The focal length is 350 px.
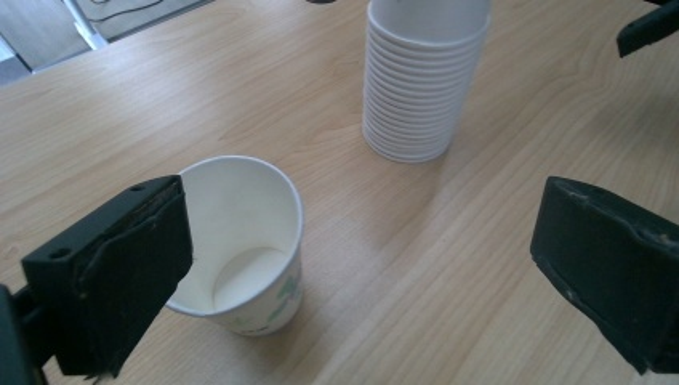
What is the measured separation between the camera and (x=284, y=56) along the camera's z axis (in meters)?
0.351

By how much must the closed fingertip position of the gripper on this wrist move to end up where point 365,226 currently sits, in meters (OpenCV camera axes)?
(0.008, 0.017, 0.121)

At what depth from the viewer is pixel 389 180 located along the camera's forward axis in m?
0.256

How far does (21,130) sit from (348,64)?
29.4 cm

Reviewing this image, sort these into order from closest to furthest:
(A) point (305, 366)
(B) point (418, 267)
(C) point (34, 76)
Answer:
(A) point (305, 366), (B) point (418, 267), (C) point (34, 76)

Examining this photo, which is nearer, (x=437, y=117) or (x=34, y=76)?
(x=437, y=117)

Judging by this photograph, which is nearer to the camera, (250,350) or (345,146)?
(250,350)

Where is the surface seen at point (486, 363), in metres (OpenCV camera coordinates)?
(0.079, 0.091, 0.182)

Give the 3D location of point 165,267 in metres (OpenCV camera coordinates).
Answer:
(-0.038, 0.017, 0.077)

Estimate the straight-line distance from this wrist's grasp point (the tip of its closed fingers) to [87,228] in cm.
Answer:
7.5

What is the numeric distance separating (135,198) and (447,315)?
6.96 inches

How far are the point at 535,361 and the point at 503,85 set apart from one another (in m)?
0.237

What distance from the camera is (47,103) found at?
0.314m

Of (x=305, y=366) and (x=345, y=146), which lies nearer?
(x=305, y=366)

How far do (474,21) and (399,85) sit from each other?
2.06 inches

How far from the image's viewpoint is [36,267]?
0.054 meters

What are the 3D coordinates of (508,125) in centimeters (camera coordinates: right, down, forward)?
(14.2, -5.5, 28.8)

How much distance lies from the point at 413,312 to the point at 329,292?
0.050 m

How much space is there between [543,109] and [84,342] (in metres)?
0.342

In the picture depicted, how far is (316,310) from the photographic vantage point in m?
0.201

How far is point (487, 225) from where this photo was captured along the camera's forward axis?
0.232 m

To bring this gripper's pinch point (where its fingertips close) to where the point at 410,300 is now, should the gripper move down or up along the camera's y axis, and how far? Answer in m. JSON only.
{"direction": "down", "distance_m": 0.057}

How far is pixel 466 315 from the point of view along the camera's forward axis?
7.77 inches

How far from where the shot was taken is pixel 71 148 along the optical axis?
0.924 feet

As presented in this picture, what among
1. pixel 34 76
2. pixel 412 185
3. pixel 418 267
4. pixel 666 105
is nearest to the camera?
pixel 418 267

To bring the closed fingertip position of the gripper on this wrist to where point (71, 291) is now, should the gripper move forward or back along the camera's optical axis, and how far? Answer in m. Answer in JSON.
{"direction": "back", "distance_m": 0.058}

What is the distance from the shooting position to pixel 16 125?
0.299 meters
